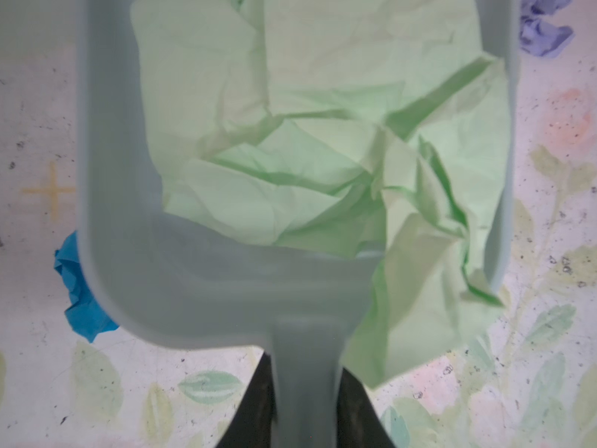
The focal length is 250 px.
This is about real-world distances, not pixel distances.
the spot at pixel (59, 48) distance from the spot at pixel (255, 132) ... 16 centimetres.
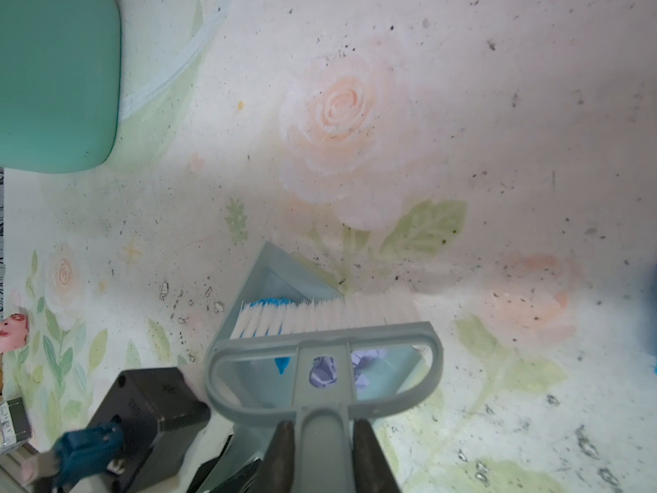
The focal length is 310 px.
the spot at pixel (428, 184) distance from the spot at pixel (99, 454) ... 18 centimetres.
